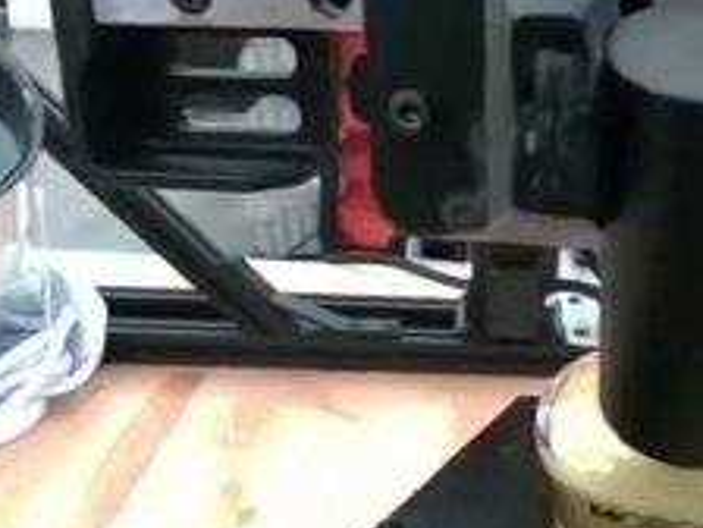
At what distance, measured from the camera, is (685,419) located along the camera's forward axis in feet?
0.26

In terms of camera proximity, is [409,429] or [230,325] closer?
[409,429]

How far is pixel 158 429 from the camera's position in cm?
54.4

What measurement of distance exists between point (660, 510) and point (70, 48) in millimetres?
110

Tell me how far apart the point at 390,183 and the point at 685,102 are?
49 millimetres

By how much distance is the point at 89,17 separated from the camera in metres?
0.15

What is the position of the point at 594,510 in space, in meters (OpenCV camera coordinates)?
(0.020, 0.021, 0.083)

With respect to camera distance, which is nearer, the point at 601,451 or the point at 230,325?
the point at 601,451

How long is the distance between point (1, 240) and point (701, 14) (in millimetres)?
458

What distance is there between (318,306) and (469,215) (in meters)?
0.53

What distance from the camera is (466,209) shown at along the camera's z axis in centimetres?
11.0

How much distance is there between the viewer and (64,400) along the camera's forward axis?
57.6 centimetres

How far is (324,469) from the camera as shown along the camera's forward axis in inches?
19.75

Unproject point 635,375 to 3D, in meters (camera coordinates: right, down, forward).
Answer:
(0.023, 0.009, 0.079)

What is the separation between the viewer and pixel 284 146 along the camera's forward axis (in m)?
0.15

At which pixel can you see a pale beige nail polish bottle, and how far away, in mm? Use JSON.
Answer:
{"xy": [695, 504], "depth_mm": 78}

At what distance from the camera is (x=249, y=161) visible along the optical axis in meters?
0.15

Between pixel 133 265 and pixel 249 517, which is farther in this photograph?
pixel 133 265
